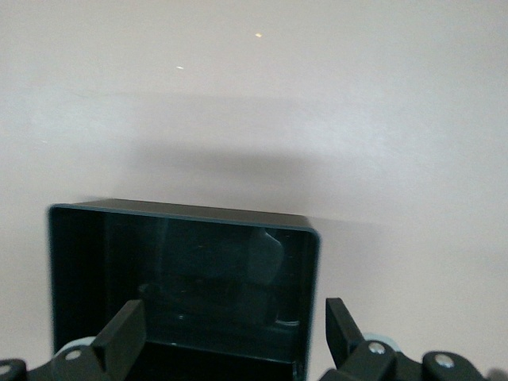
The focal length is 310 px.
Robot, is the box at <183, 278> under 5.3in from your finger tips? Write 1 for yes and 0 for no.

0

